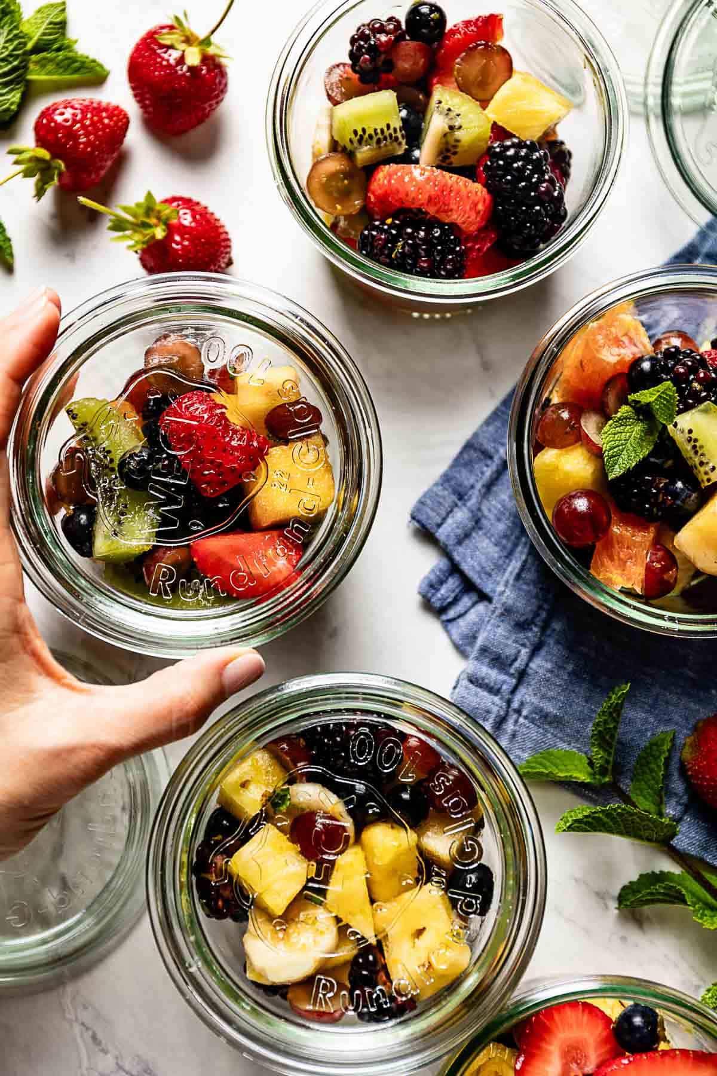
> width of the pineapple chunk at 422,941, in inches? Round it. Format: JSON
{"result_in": 1}
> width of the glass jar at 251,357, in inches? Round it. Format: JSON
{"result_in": 4}
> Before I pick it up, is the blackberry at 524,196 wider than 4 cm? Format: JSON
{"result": false}
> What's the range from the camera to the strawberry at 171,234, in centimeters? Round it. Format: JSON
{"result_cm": 49}
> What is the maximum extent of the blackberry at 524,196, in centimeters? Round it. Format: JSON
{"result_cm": 3}
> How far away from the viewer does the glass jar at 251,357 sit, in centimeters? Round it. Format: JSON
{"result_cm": 48}
